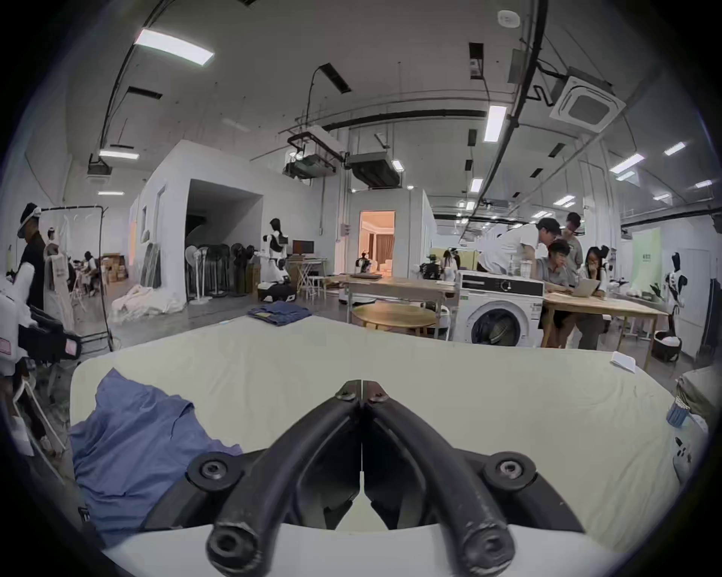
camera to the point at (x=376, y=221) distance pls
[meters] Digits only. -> 6.791
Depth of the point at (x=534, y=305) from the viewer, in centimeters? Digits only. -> 106.1
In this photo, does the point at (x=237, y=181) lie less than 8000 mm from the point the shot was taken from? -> Yes
